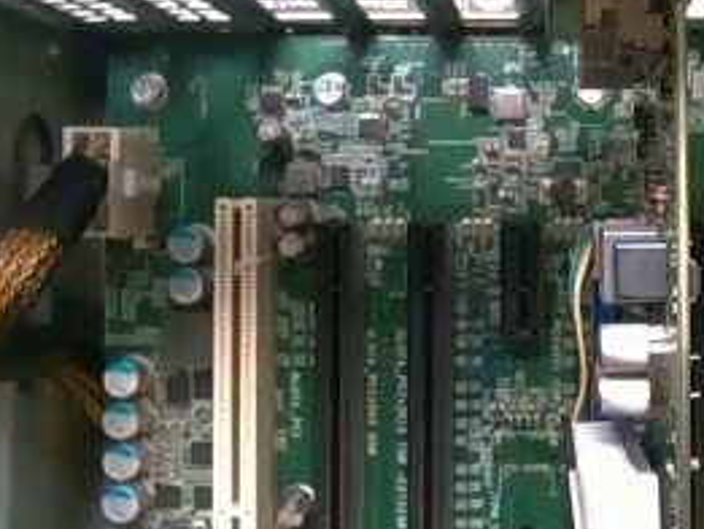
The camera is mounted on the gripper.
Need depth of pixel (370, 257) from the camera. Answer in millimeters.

about 243 mm

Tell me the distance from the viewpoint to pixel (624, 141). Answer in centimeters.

about 23.2 cm

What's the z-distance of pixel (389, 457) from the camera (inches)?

about 9.6 in

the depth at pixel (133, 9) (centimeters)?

about 22.8 cm

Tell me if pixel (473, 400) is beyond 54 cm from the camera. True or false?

false

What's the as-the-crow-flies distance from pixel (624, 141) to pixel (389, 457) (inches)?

about 3.5 in

